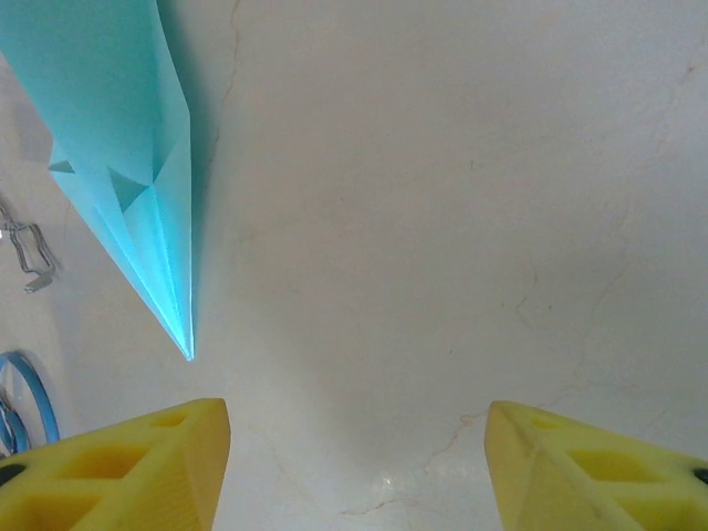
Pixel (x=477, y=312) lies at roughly 142 mm from the camera.
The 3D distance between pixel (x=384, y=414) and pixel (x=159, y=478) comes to 117 mm.
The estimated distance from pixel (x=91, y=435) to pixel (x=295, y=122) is 138 mm.
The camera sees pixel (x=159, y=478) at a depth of 64 mm.
